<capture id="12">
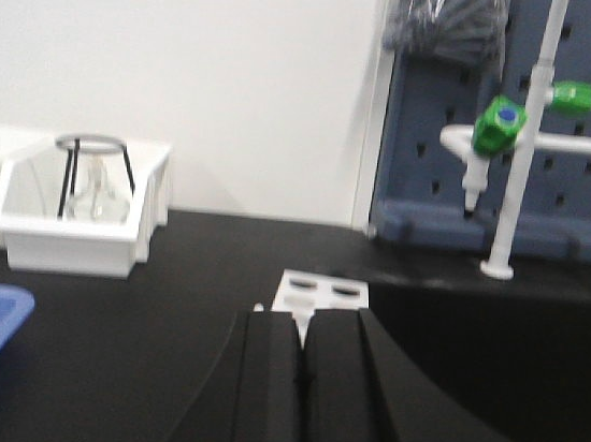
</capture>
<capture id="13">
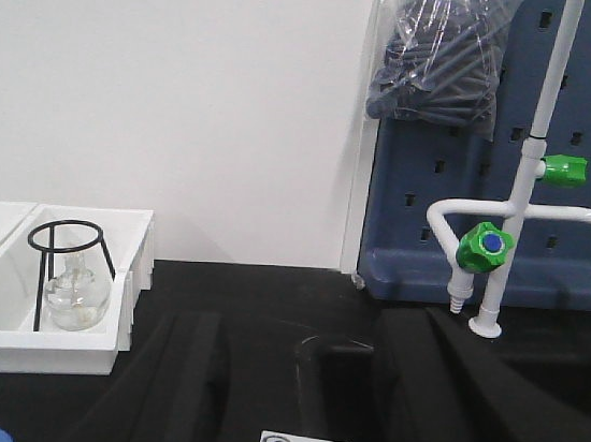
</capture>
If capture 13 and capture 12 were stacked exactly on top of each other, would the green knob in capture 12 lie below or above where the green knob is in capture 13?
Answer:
above
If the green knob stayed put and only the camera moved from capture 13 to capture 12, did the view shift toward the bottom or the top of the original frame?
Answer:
the bottom
